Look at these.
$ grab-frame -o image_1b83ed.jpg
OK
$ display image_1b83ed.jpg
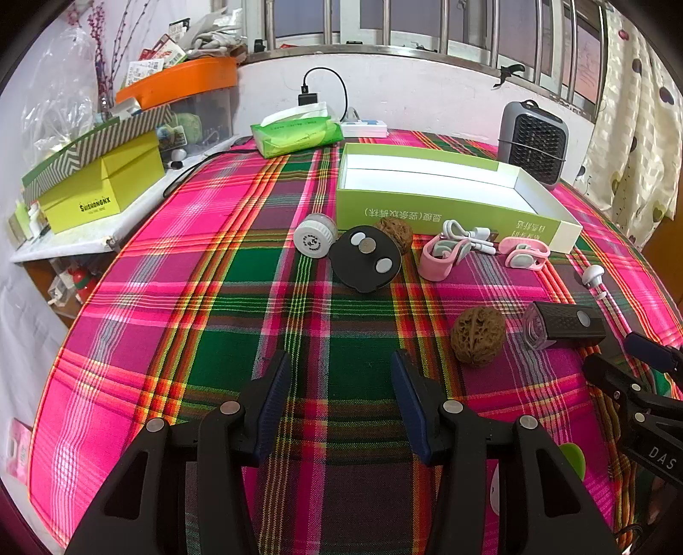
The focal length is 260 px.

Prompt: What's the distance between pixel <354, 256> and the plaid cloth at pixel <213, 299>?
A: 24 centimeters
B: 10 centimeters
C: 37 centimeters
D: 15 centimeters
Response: B

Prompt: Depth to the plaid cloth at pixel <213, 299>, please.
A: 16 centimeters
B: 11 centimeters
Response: A

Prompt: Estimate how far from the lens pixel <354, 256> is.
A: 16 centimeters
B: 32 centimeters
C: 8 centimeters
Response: A

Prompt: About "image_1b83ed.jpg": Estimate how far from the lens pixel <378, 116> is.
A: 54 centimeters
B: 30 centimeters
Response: A

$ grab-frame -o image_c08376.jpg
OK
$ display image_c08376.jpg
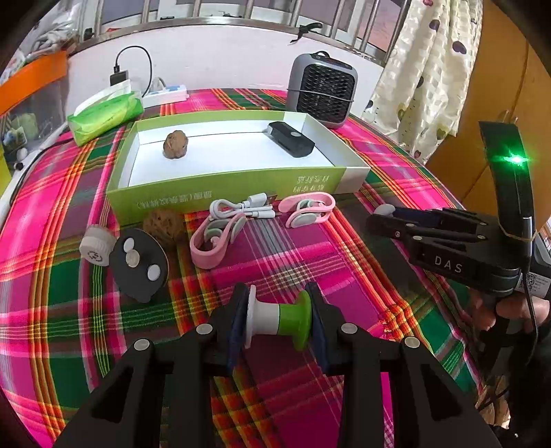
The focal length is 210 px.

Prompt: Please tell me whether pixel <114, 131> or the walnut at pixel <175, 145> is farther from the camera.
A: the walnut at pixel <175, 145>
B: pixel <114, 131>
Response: B

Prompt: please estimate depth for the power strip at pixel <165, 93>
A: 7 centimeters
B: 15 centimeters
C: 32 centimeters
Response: C

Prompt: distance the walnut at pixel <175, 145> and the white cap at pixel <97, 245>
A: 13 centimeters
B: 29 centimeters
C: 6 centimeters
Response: A

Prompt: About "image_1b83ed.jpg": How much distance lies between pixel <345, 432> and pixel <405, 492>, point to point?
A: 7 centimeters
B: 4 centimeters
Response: B

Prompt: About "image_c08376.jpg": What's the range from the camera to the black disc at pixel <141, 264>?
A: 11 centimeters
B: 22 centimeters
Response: A

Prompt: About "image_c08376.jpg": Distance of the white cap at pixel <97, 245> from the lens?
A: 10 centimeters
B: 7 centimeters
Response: A

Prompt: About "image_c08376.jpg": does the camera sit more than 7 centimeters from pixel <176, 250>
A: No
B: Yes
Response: B

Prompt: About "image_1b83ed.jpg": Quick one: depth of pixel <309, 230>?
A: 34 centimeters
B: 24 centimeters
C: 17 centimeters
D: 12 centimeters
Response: C

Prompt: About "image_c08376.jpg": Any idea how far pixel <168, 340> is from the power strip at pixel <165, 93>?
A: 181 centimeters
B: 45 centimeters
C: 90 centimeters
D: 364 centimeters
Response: B

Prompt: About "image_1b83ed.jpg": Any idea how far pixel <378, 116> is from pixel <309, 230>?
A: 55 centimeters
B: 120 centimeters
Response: A

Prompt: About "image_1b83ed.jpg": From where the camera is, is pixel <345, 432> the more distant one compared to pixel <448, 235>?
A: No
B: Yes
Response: A

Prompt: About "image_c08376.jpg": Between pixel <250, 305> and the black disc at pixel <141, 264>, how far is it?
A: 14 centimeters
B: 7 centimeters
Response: B

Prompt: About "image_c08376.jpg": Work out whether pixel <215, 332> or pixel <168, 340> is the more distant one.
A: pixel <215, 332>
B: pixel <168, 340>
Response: B

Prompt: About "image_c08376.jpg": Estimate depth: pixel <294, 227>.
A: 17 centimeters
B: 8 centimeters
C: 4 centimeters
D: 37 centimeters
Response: A

